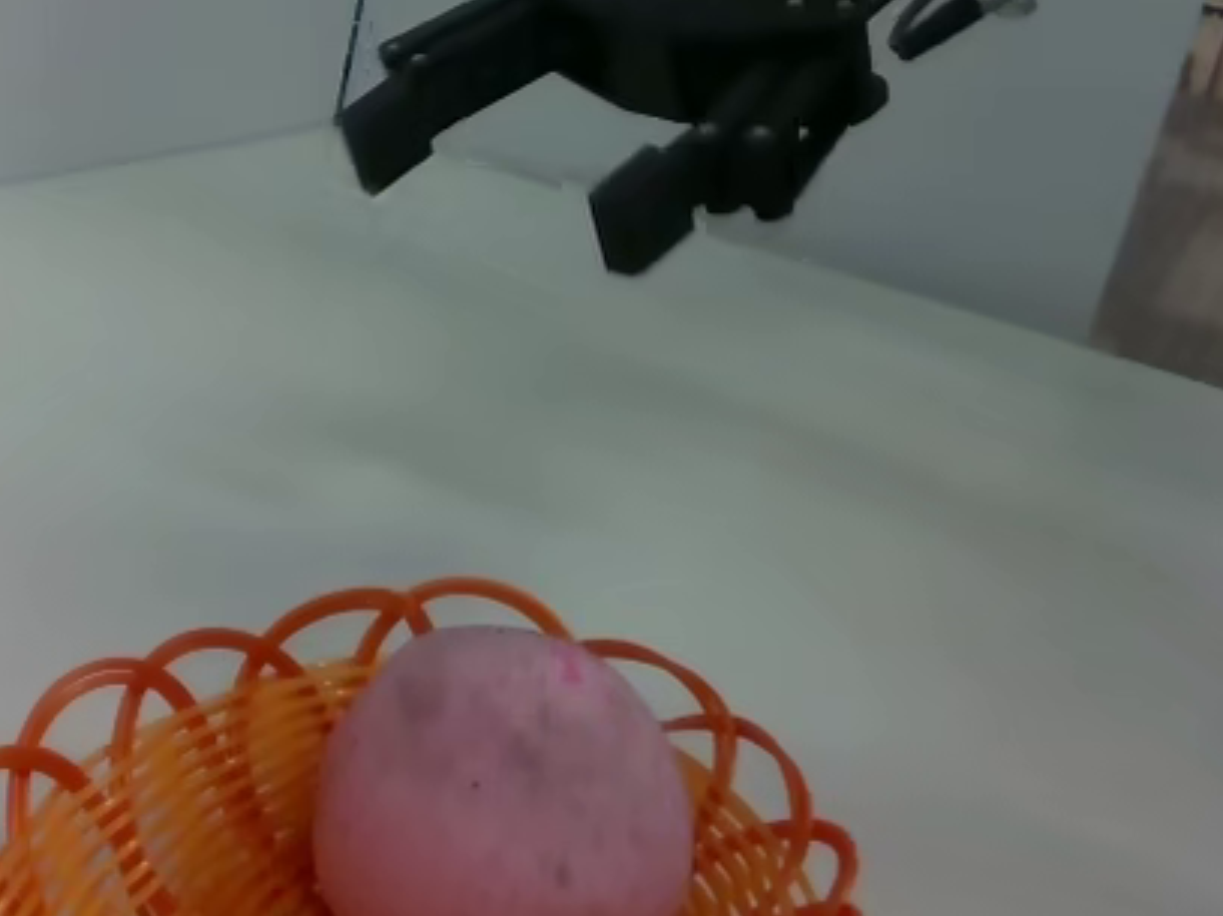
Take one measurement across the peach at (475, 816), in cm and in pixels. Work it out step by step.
True span ~ 6.2 cm
Edge pixels: (317, 816), (692, 816)
Span in the image = 692 - 317 = 375 px
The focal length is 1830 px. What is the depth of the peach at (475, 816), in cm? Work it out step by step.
Distance = focal length * true span / span in the image = 1830 * 6.2 / 375 = 30.3 cm
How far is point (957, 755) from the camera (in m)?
0.431
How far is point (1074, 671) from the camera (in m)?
0.487
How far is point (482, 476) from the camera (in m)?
0.539
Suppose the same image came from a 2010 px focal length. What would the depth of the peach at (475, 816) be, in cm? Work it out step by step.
Distance = focal length * true span / span in the image = 2010 * 6.2 / 375 = 33.2 cm
